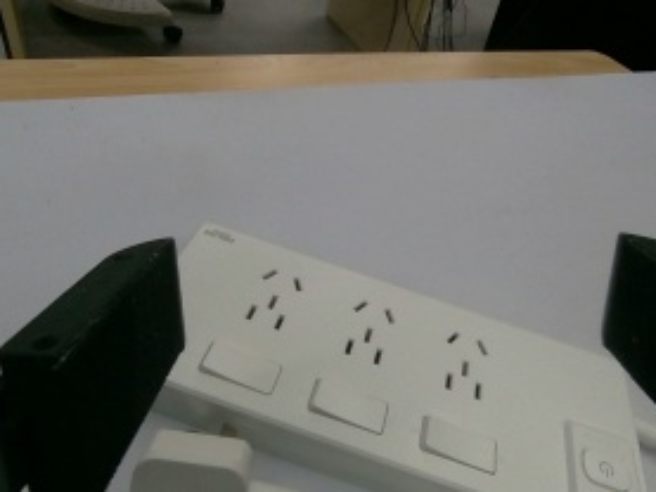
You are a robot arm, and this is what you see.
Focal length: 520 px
(1) Any idea how far the point at x=100, y=180 is from the point at x=526, y=133 (centimeters)?
Solution: 34.3 cm.
(2) Which lies at the greater depth: the point at x=526, y=133 or the point at x=517, y=29?
Solution: The point at x=517, y=29.
(3) Work out which of the point at x=377, y=22 and the point at x=24, y=382 is closer to the camera.
Solution: The point at x=24, y=382.
(4) What's nearer the camera in this picture, the point at x=358, y=159 or the point at x=72, y=334?
Solution: The point at x=72, y=334.
